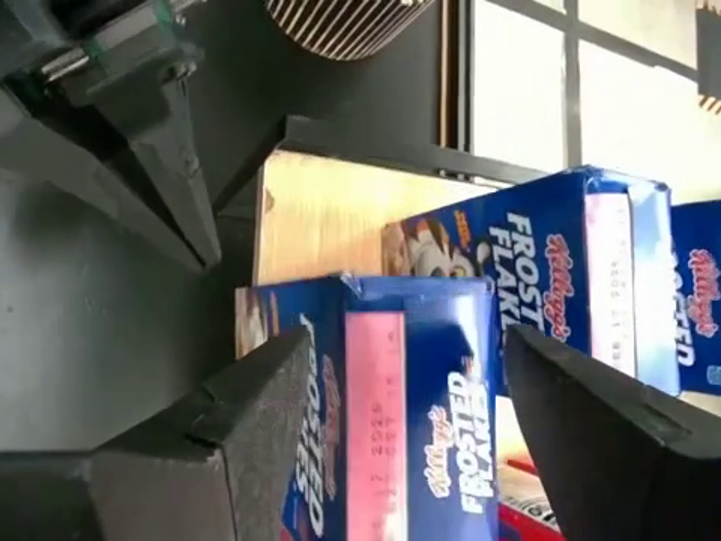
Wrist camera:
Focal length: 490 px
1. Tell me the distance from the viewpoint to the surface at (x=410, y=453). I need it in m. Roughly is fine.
0.11 metres
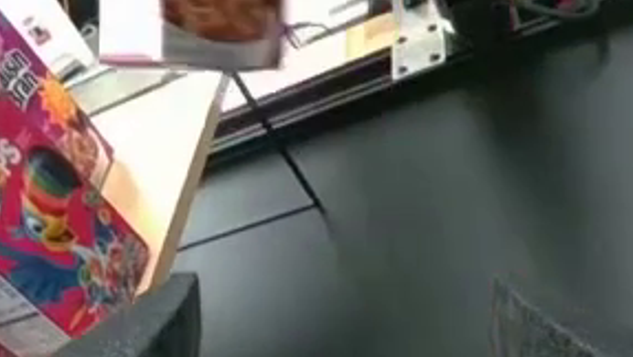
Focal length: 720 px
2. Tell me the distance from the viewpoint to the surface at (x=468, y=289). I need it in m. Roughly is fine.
0.45 metres
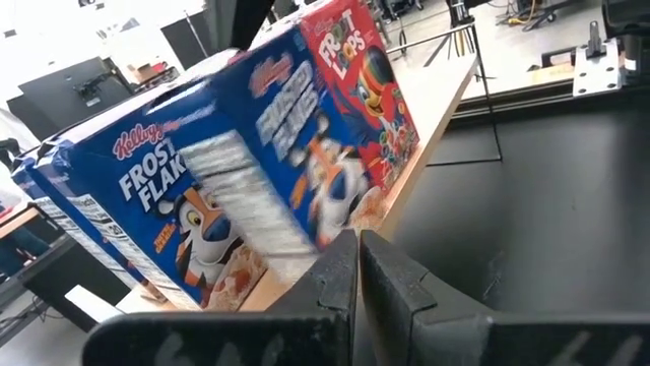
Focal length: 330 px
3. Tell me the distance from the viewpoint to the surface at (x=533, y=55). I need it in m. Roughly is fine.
2.54 metres
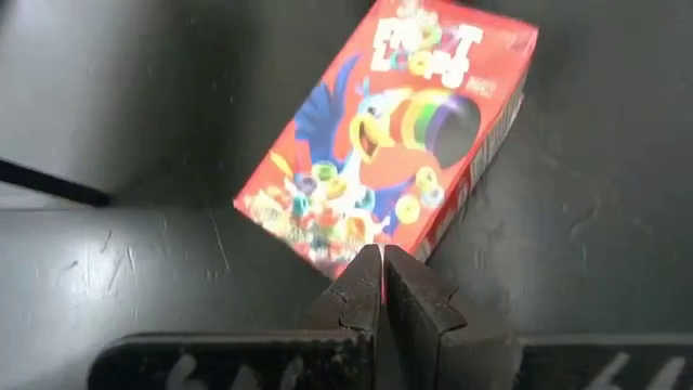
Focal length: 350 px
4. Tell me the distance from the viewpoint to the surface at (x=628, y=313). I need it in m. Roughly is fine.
0.13 metres
